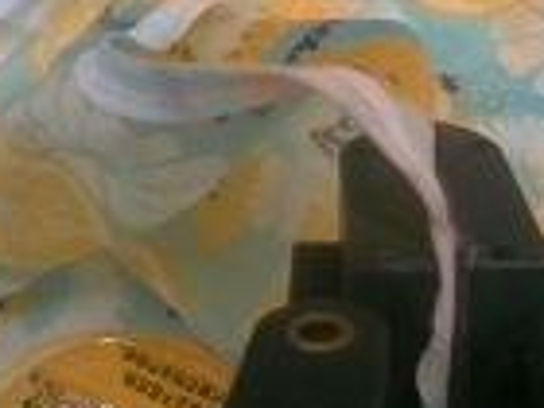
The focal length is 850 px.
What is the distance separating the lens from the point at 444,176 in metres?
0.096

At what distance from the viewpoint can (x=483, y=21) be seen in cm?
22.6

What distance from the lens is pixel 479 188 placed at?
93 mm

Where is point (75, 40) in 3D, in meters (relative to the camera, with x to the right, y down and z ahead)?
(-0.037, -0.032, 0.164)

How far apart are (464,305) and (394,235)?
11mm

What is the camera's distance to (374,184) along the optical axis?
0.325 feet

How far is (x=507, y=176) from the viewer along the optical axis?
0.317ft

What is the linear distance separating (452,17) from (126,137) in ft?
0.371

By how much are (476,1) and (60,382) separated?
14.5cm

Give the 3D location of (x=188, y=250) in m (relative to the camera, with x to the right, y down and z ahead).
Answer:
(-0.016, 0.009, 0.173)

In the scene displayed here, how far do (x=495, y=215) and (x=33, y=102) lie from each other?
0.340ft

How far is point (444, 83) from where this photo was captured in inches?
8.65

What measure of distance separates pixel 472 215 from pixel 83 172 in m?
0.098

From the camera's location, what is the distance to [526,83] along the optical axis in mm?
214

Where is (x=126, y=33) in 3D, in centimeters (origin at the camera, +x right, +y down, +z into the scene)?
(-2.6, -3.1, 15.2)

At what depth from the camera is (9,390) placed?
19.9cm

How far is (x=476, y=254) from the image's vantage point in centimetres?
8.1
